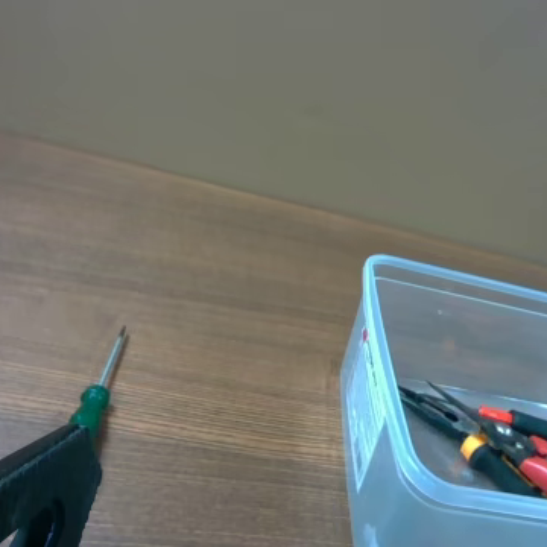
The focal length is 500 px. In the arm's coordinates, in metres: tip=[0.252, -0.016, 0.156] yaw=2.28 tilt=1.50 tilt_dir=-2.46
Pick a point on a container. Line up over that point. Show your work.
Container: at (537, 351)
Going straight down, the gripper lands: below the image
Gap right in the image ≈ 0.201 m
Gap up in the image ≈ 0.234 m
Image right, in the arm's axes = (cos(yaw), sin(yaw)) = (cos(2.28), sin(2.28)) = (-0.651, 0.759)
Image up, in the arm's axes = (-sin(yaw), cos(yaw)) = (-0.759, -0.651)
Move = gap right * image right + gap up * image up = 0.201 * (-0.651, 0.759) + 0.234 * (-0.759, -0.651) = (-0.308, 0.000) m
New position = tip + move = (0.252, -0.016) + (-0.308, 0.000) = (-0.056, -0.016) m
Distance to move = sqrt((-0.308)^2 + 0.000^2) = 0.308 m
Lined up before moving (within 0.02 m)? 0.308 >= 0.02, so no
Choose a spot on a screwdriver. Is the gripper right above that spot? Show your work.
Screwdriver: at (94, 400)
Going straight down, the gripper lands: below the image
Gap right in the image ≈ -0.093 m
Gap up in the image ≈ 0.136 m
Image right, in the arm's axes = (cos(yaw), sin(yaw)) = (cos(2.28), sin(2.28)) = (-0.651, 0.759)
Image up, in the arm's axes = (-sin(yaw), cos(yaw)) = (-0.759, -0.651)
Move = gap right * image right + gap up * image up = -0.093 * (-0.651, 0.759) + 0.136 * (-0.759, -0.651) = (-0.043, -0.159) m
New position = tip + move = (0.252, -0.016) + (-0.043, -0.159) = (0.209, -0.175) m
Distance to move = sqrt((-0.043)^2 + (-0.159)^2) = 0.165 m
Lined up (within 0.02 m)? 0.165 >= 0.02, so no
